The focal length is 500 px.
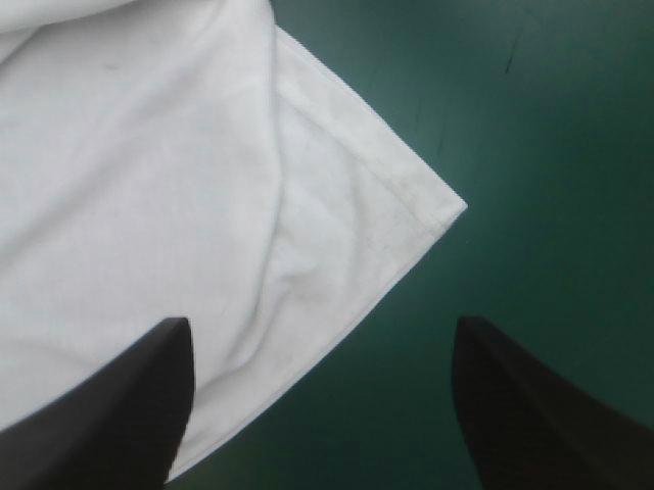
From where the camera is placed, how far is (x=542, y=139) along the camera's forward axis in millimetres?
263

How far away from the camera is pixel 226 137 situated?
0.246m

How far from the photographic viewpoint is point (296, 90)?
0.815ft

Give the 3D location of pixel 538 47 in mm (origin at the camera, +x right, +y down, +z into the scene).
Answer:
(109, -87, 258)

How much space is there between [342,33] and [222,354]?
0.171 metres

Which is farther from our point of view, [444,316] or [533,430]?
[444,316]

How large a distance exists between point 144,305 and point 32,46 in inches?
5.16

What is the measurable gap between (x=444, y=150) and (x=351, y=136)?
4.8 cm

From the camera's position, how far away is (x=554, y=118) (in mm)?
263

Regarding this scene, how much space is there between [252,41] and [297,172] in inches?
2.59

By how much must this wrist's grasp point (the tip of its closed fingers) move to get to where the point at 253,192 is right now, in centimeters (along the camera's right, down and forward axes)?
(-3.6, -4.5, 13.0)

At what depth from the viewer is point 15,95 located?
9.21 inches

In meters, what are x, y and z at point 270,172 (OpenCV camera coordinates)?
(-0.026, -0.024, 0.250)

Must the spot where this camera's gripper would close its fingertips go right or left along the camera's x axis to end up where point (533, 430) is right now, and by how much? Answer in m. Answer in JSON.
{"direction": "right", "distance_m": 0.032}

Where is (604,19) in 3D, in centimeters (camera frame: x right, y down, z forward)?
(14.4, -10.3, 26.1)

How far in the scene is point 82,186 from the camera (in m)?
0.241

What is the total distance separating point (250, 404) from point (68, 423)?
196 millimetres

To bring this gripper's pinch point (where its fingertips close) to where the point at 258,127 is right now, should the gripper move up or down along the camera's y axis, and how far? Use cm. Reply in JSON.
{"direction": "up", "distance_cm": 7.7}

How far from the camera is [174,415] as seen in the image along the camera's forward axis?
10.5 cm

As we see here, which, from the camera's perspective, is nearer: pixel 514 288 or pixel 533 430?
pixel 533 430

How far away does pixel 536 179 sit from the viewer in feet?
0.868

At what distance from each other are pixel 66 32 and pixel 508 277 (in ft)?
0.811

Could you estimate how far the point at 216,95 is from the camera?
0.243m

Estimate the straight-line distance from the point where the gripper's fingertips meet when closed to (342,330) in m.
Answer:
0.143
